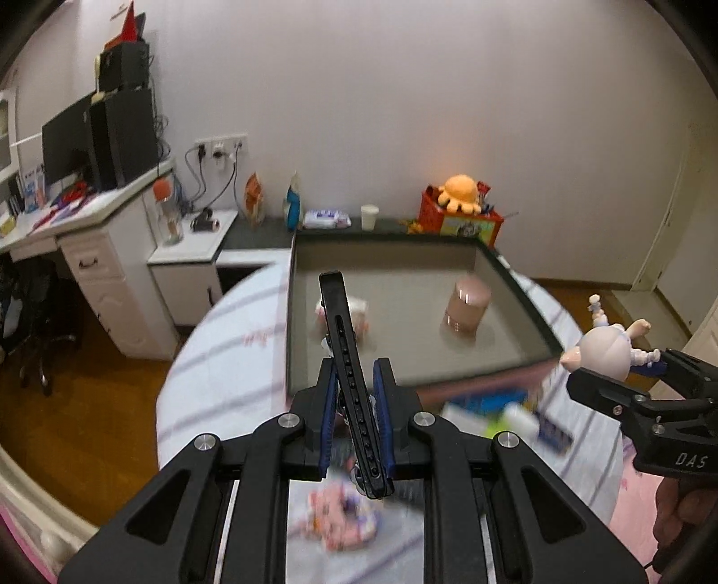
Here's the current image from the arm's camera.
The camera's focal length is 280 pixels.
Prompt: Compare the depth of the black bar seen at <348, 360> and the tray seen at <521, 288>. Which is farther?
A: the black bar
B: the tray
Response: B

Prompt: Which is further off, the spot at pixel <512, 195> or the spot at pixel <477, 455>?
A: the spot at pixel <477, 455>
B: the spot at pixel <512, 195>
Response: B

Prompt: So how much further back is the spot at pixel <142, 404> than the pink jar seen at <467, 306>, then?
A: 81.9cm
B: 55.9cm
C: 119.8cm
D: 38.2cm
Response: B

